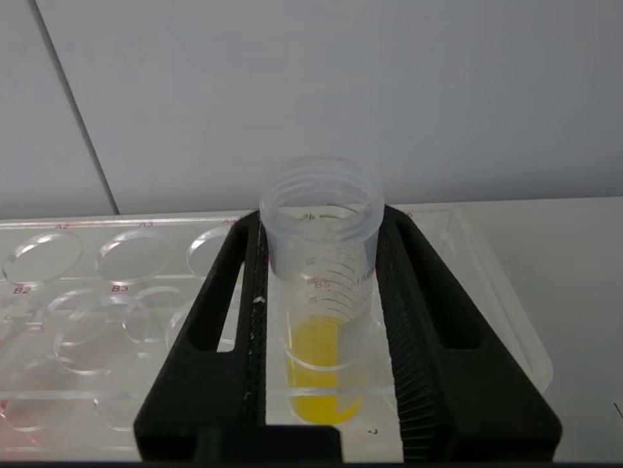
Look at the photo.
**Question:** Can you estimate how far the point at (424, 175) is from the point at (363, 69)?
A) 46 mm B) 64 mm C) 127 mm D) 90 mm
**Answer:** D

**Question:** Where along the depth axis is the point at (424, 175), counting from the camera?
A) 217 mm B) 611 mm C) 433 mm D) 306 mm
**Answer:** D

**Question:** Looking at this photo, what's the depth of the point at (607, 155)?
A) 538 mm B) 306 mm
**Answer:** B

